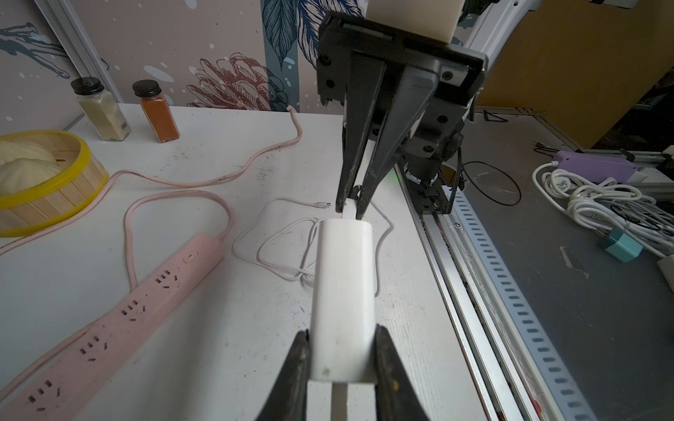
left-right and up-down from the gripper axis to the power strip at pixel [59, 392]: left by 262 millimetres and down by 162 millimetres
the power strip approach depth from fingertips: 63 millimetres
